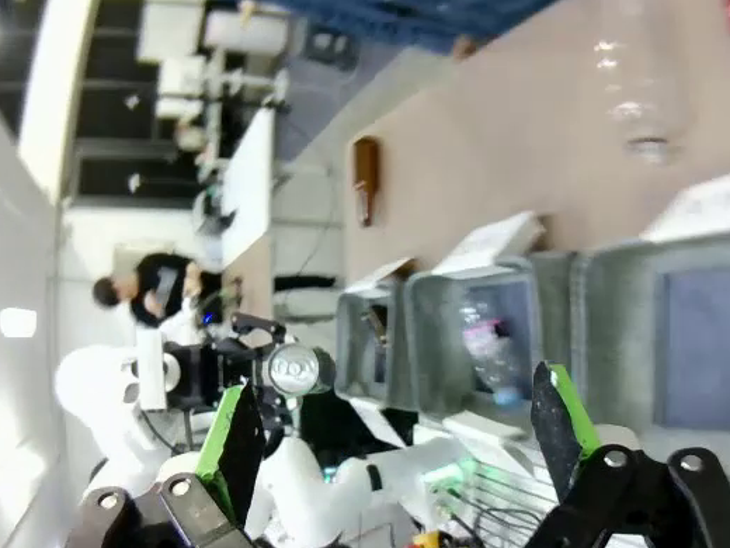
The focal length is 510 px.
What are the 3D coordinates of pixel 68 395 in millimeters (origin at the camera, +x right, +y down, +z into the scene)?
(-383, 157, 572)

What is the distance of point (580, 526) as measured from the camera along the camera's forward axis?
0.260 feet

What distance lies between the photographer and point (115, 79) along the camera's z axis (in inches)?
223.72

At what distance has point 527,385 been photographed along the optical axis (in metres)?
0.653

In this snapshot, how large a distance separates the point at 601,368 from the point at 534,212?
0.844ft

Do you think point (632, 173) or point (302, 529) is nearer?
point (632, 173)

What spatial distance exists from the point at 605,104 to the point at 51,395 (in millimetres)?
5481

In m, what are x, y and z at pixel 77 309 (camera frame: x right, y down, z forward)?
(-3.296, 0.417, 5.244)

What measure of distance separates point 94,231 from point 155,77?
211.2cm

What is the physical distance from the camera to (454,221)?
2.736 feet

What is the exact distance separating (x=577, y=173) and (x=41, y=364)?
505.7cm

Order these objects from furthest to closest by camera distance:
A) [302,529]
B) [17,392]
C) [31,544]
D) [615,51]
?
[17,392] → [31,544] → [302,529] → [615,51]

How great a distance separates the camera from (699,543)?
7.1 centimetres

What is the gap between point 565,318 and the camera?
53.4cm

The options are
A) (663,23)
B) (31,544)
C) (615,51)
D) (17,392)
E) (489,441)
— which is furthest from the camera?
(17,392)

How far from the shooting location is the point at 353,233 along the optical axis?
4.022ft

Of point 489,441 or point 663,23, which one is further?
point 489,441

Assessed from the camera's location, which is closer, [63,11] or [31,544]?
[31,544]

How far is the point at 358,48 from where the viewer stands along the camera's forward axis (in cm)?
351.1

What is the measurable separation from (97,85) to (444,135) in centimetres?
629.2

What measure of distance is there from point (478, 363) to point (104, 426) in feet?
1.706

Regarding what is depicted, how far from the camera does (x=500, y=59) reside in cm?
70.7

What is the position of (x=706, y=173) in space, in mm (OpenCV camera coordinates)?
(334, -98, 417)
